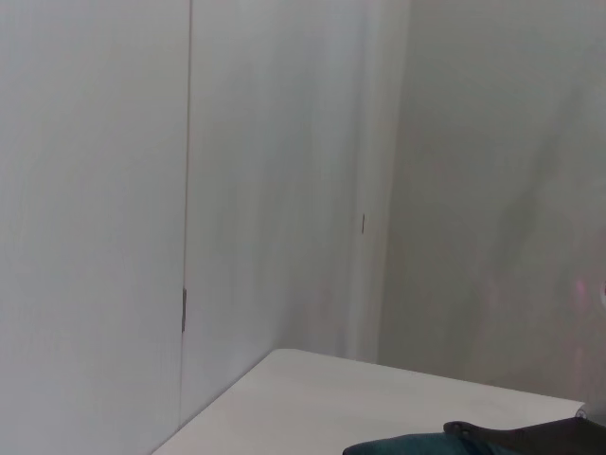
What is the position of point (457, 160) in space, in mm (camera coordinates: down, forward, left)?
(-173, 1444, -402)

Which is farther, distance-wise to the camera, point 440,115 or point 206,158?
point 440,115

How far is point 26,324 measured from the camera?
1.209ft

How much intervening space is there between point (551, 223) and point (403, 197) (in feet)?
1.167

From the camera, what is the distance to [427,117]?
1.452m

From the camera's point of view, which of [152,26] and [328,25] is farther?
[328,25]

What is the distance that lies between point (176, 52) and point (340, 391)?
0.462 metres

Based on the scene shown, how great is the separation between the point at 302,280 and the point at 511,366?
0.837 meters

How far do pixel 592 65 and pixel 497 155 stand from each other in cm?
28.2

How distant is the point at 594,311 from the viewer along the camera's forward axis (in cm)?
140.7

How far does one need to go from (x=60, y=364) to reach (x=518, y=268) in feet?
4.123

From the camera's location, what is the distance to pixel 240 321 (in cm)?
69.3

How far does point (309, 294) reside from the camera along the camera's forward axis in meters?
0.942

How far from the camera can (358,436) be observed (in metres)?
0.626

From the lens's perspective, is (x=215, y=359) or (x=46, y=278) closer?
(x=46, y=278)

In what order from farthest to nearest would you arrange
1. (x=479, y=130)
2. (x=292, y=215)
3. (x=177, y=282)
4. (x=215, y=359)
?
(x=479, y=130), (x=292, y=215), (x=215, y=359), (x=177, y=282)

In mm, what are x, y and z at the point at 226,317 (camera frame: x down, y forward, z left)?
(99, 652, 79)

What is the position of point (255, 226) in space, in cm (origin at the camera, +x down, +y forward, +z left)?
(-0.5, 68.9, 5.0)

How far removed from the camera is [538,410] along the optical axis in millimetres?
735

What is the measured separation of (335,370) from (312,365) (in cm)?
3.2

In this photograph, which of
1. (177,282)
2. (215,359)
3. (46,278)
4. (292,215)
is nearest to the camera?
(46,278)

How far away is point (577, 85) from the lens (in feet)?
4.413

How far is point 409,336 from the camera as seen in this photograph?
1.551 meters
